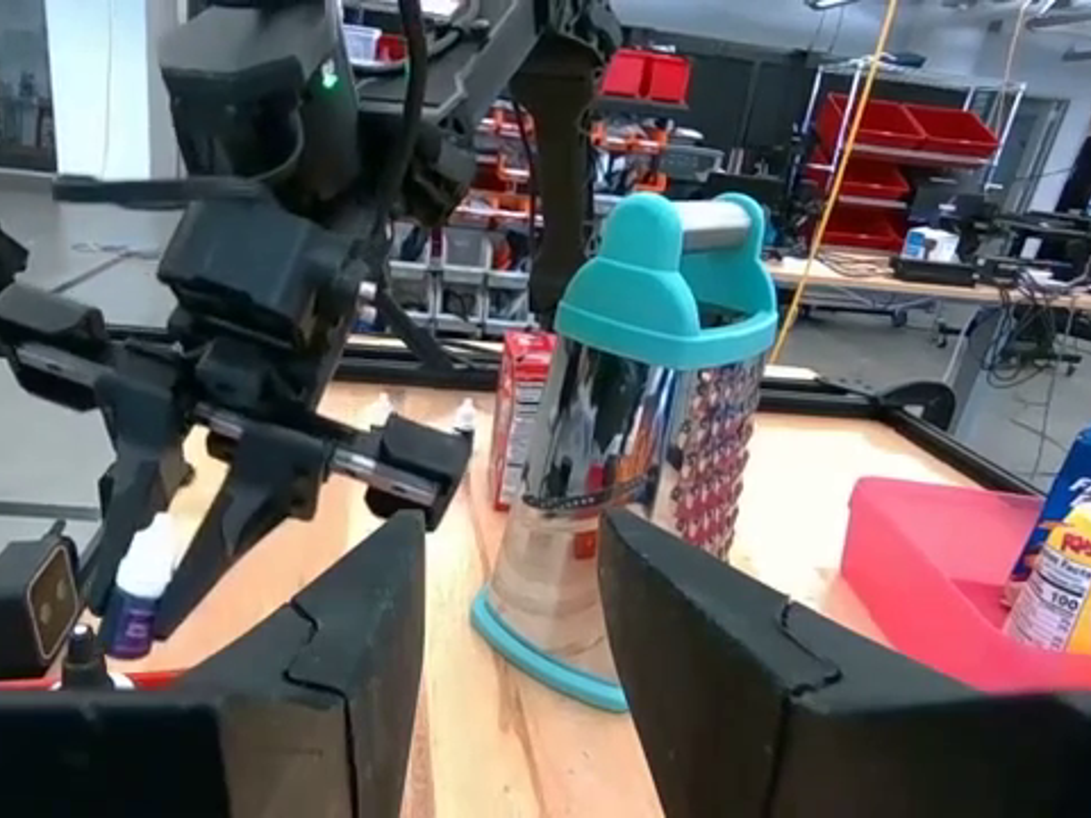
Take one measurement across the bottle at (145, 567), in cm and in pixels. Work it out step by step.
Physical span ≈ 4.8 cm
Endpoints: (120, 657), (161, 515)
Apparent span = sqrt((161 - 120)^2 + (657 - 515)^2) = 148 px
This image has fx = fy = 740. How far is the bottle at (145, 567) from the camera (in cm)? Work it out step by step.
Depth = focal length * physical span / apparent span = 740 * 4.8 / 148 = 24.0 cm
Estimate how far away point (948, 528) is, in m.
0.500
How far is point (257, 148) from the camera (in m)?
0.264
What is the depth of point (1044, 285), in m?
2.415
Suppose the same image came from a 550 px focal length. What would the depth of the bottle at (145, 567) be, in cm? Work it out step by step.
Depth = focal length * physical span / apparent span = 550 * 4.8 / 148 = 17.8 cm
